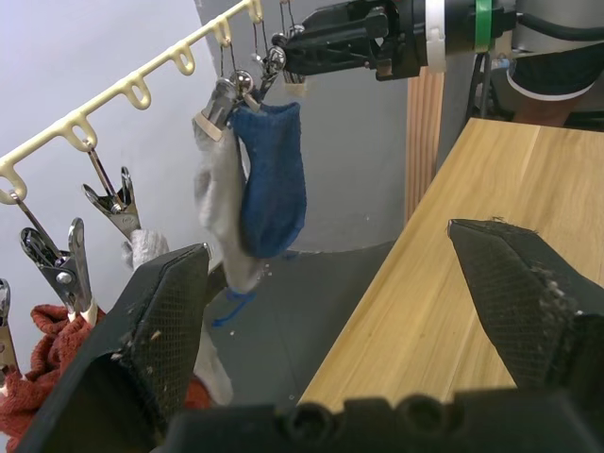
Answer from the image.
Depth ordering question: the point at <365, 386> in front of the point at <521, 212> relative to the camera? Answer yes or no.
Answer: yes
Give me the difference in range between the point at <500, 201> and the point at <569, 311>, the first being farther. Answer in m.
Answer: 0.376
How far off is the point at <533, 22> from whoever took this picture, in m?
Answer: 0.207
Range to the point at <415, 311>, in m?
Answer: 0.340
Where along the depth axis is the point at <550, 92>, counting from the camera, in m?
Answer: 0.861
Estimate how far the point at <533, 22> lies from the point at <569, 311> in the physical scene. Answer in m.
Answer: 0.212
